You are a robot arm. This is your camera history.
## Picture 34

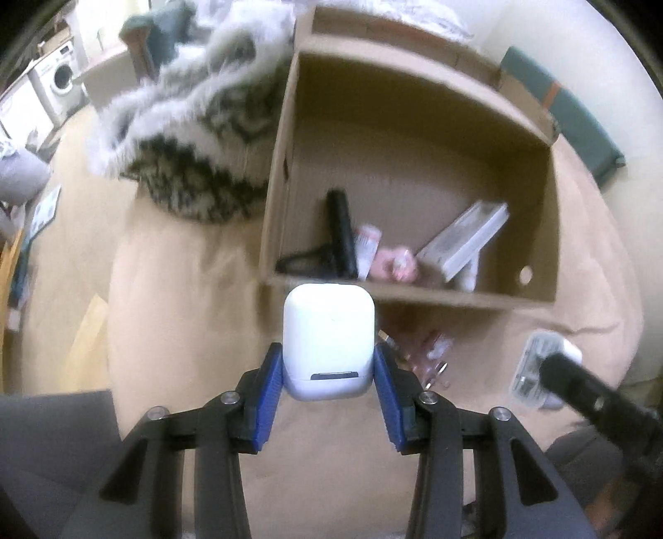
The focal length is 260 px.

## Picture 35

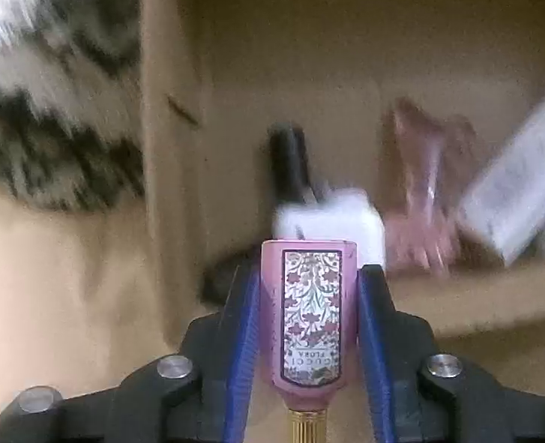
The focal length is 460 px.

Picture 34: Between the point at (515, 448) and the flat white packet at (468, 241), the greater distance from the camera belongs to the flat white packet at (468, 241).
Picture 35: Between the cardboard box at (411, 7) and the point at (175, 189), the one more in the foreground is the point at (175, 189).
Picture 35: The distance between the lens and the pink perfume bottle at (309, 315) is 10.8 centimetres.
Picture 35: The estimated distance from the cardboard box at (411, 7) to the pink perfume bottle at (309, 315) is 21.8 centimetres.
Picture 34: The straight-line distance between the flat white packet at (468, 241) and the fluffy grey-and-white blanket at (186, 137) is 32.2 centimetres.
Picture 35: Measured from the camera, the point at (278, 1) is 25.0 centimetres away.
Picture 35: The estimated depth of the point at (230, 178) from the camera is 25.8 centimetres.
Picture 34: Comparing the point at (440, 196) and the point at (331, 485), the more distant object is the point at (440, 196).
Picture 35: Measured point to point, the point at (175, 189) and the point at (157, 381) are 12.5 centimetres apart.
